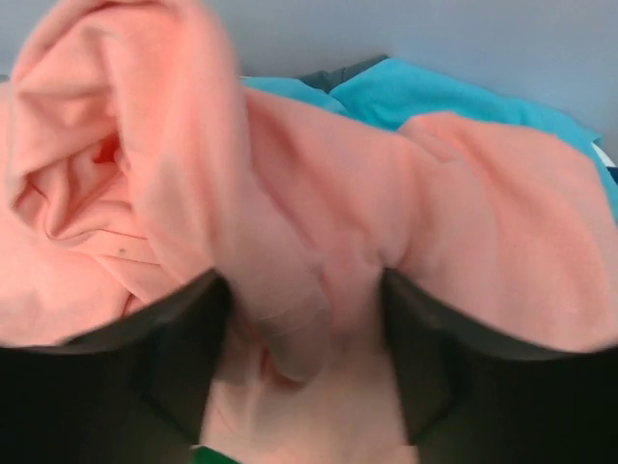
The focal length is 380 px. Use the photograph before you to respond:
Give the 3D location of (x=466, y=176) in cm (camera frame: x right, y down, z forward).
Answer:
(6.6, -2.3, 15.9)

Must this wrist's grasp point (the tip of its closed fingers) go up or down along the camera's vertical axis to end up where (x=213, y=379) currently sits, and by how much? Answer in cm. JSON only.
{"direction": "down", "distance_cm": 3.1}

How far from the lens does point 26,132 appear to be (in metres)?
0.13

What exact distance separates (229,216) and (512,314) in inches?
4.62

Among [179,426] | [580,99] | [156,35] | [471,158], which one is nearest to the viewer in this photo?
[179,426]

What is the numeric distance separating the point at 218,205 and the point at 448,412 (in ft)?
0.27

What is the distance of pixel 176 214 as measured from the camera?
12.1cm

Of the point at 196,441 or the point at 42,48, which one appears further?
the point at 42,48

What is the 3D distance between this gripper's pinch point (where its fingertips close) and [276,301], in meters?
0.03

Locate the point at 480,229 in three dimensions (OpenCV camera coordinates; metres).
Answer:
(0.071, -0.001, 0.157)

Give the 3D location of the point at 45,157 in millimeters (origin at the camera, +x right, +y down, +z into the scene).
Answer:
(-96, -27, 136)

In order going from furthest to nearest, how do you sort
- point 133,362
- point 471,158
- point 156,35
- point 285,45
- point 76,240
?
point 285,45, point 471,158, point 76,240, point 156,35, point 133,362

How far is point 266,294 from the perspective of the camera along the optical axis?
0.12 meters

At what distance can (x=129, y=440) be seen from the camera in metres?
0.07

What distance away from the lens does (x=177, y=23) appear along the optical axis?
4.70 inches

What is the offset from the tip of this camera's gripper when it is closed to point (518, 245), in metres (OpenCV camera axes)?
(0.091, -0.012, 0.011)

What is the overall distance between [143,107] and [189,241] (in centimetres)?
4.7

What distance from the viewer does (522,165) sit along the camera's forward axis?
16.8 cm

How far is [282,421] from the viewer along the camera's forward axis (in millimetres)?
133

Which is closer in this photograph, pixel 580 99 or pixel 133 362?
pixel 133 362

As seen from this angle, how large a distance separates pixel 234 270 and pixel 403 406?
2.56 inches

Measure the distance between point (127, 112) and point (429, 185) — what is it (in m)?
0.11

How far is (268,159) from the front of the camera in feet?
0.46

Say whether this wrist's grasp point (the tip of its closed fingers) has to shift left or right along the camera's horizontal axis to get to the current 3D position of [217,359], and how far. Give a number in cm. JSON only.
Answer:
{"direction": "left", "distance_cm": 2.8}

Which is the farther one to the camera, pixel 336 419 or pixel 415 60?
pixel 415 60

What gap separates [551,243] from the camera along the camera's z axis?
6.20 inches

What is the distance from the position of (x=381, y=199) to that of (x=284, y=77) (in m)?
0.16
